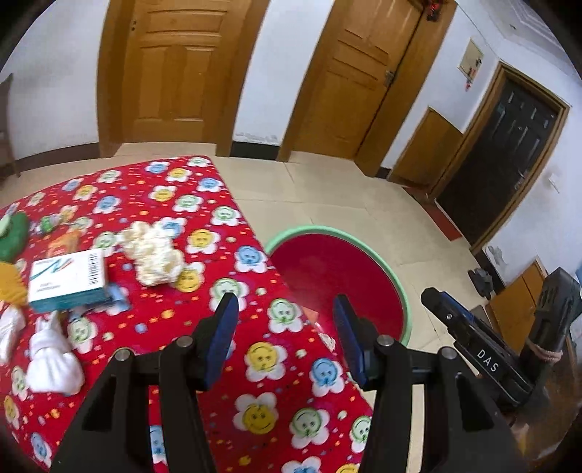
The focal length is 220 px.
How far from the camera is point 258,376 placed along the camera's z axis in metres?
0.16

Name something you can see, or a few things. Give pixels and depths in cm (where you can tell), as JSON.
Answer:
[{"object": "red smiley tablecloth", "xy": [176, 325], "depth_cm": 17.1}, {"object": "crumpled cream paper ball", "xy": [155, 255], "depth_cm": 17.7}, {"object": "white crumpled tissue", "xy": [53, 360]}]

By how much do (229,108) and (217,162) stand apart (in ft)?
1.22

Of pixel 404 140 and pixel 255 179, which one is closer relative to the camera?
pixel 255 179

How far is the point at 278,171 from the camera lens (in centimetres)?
150.2

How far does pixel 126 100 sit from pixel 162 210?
1.55 meters

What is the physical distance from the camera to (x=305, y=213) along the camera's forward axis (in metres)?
1.28

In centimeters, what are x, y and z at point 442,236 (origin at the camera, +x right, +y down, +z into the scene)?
(138.9, -4.1, 168.4)

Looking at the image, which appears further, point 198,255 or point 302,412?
point 198,255

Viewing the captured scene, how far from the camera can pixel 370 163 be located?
1888 mm

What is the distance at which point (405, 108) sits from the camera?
143.9 centimetres

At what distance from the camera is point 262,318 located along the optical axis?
0.664 feet

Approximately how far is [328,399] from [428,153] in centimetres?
237.5

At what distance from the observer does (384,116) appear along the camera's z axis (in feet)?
5.37

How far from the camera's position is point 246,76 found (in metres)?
1.05

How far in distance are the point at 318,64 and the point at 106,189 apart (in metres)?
1.41

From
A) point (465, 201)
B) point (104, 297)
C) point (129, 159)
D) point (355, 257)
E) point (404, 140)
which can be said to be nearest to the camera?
point (104, 297)

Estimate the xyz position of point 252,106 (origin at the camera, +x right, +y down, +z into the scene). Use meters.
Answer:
(-0.227, -0.849, 1.216)
